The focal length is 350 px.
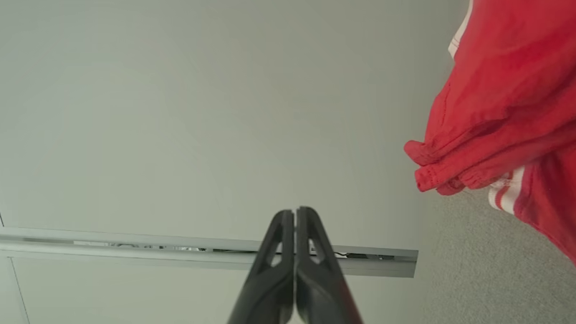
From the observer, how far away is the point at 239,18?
2.109 ft

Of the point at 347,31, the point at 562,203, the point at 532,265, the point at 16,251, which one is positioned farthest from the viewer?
the point at 16,251

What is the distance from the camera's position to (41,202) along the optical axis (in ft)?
2.474

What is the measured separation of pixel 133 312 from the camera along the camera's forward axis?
31.91 inches

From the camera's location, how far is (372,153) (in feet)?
2.293

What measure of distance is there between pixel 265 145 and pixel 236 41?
196 mm

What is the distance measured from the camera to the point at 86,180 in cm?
73.8

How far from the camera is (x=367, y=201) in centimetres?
72.6

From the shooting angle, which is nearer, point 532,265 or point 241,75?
point 532,265

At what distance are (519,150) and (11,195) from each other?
91.4 centimetres

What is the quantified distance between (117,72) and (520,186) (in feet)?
2.231

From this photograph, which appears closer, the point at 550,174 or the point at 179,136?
the point at 550,174

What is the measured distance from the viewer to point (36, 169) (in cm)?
73.5

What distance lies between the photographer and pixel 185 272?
30.96 inches

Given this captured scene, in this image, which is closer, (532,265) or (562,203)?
(562,203)

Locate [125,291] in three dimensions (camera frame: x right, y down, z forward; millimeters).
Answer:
(-377, 299, 798)

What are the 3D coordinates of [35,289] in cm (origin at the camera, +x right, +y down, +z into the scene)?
(-58.0, 29.1, 78.7)

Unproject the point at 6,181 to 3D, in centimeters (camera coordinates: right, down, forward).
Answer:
(-59.7, 4.2, 74.4)

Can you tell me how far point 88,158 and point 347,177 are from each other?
0.529m

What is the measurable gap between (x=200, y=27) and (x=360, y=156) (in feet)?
1.248

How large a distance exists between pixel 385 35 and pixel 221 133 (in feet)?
1.158

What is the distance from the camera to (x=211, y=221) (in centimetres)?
75.7

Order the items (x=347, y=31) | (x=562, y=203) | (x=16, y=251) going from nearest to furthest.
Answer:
(x=562, y=203)
(x=347, y=31)
(x=16, y=251)
